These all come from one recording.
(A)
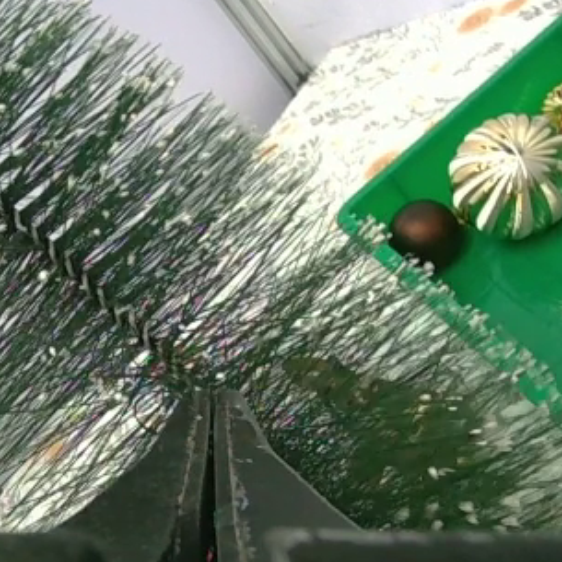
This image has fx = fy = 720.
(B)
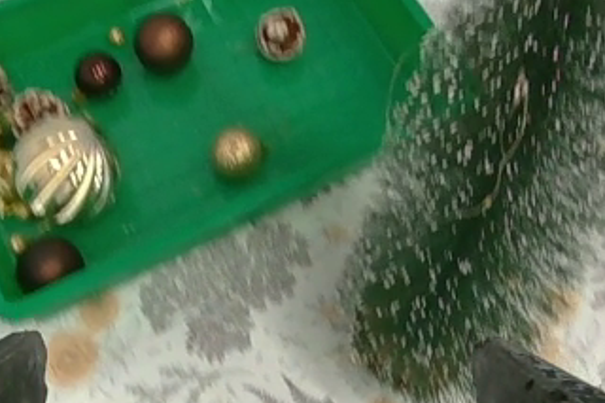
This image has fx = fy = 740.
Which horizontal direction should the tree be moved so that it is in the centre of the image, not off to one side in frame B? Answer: left
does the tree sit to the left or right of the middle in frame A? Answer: left
